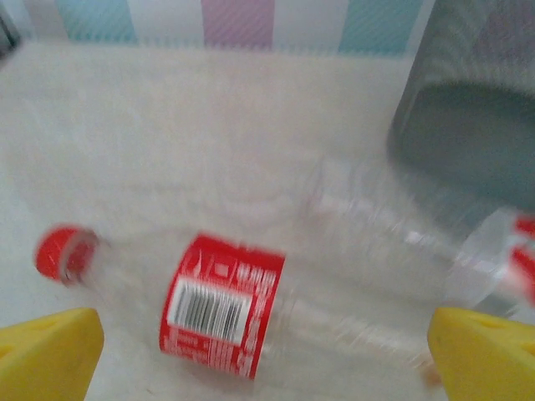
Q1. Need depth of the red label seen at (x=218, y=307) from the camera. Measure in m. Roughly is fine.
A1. About 0.14m.

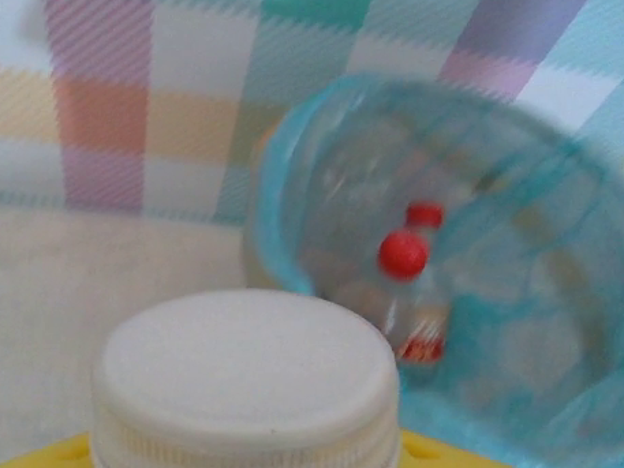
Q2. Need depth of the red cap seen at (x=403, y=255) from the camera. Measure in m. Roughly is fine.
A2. About 0.34m.

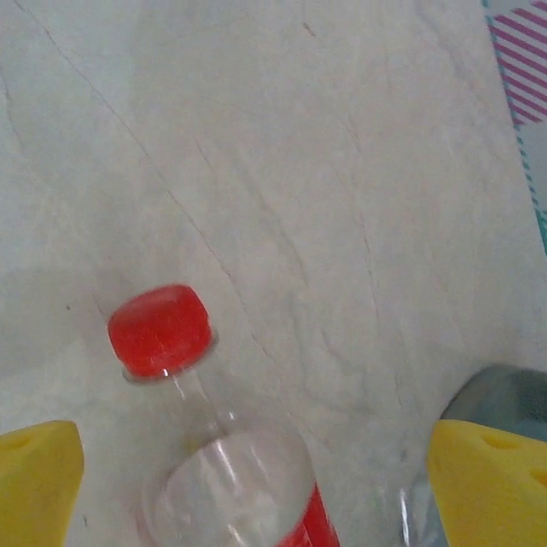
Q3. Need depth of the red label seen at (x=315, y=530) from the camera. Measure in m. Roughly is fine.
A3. About 0.15m.

